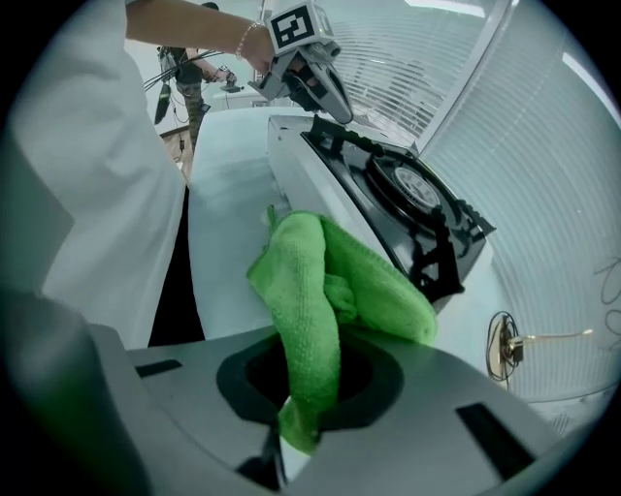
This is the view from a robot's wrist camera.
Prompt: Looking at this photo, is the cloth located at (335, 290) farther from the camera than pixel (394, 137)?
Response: No

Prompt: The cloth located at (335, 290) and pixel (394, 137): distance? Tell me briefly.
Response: The straight-line distance between the cloth located at (335, 290) and pixel (394, 137) is 34.7 cm.

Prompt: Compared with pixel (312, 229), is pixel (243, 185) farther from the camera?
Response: Yes

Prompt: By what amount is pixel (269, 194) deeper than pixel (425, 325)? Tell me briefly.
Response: Measured from the camera, pixel (269, 194) sits behind pixel (425, 325) by 13.6 cm.

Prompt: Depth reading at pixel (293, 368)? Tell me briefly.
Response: The z-distance from the camera to pixel (293, 368) is 6.5 cm.

